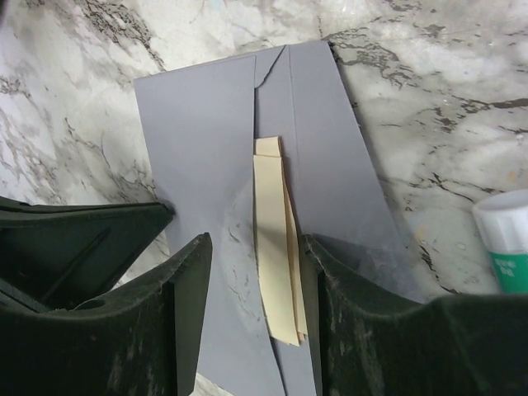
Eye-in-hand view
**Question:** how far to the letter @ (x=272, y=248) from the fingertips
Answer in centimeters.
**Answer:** 1.7cm

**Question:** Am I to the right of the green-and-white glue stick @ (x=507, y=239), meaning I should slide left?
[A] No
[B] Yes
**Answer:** [A] No

